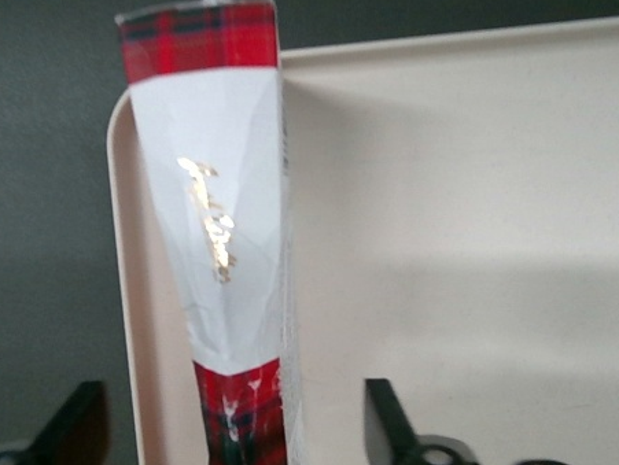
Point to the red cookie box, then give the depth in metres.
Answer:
(227,270), 0.130 metres

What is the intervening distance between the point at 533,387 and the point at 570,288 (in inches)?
1.82

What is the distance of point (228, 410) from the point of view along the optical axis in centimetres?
13.4

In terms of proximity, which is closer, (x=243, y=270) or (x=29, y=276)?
(x=243, y=270)

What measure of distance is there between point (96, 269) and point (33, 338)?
0.148 feet

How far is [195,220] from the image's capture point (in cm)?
12.9

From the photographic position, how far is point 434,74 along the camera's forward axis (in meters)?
0.234

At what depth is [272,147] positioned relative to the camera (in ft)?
0.425

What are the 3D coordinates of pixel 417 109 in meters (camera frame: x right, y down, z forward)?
(0.047, -0.054, 0.234)

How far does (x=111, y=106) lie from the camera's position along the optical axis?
0.235 metres

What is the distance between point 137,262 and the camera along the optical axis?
9.31 inches

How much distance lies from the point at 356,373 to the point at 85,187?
14.9 centimetres

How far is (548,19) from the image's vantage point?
23.4 cm

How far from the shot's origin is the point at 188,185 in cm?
12.8

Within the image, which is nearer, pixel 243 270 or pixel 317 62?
pixel 243 270

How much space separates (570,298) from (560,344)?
0.82 inches

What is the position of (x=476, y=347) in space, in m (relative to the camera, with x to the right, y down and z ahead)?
(0.073, 0.051, 0.241)
